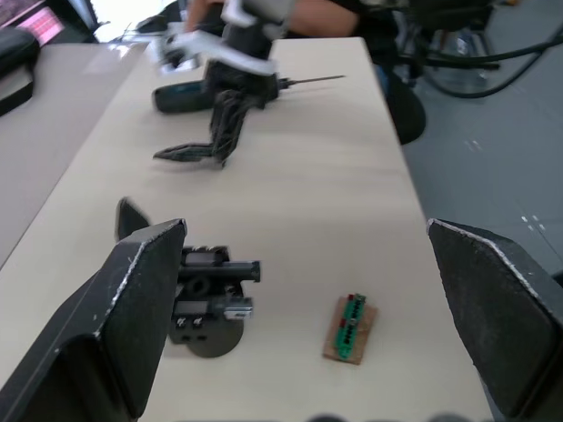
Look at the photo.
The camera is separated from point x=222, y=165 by 40.9 cm.
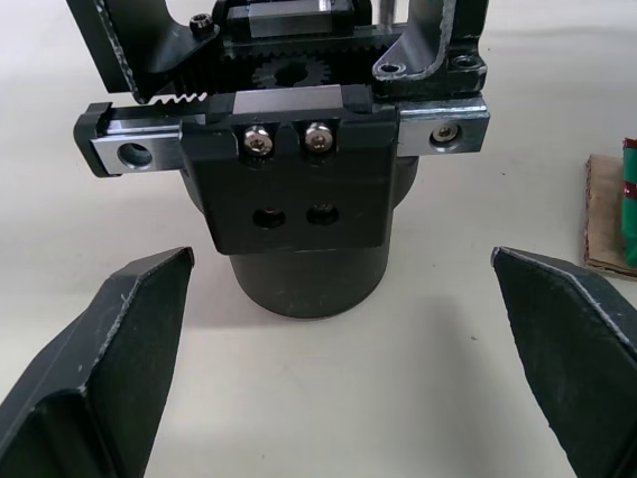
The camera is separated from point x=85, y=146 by 7.9 cm.
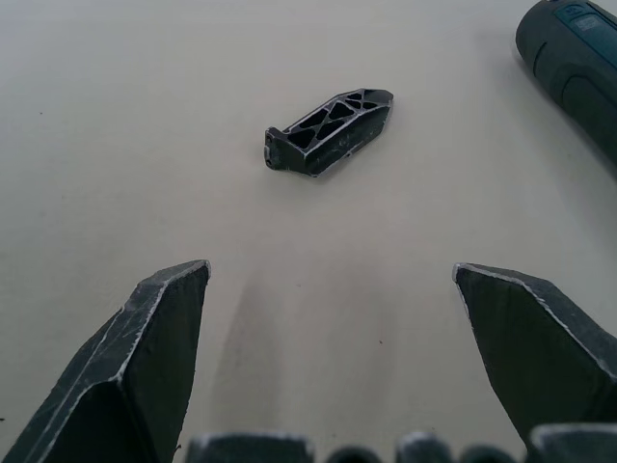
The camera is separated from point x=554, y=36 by 18.6 cm.
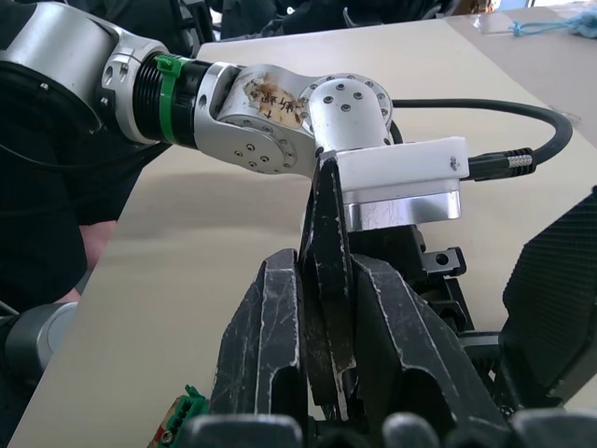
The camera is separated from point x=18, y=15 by 20.3 cm.
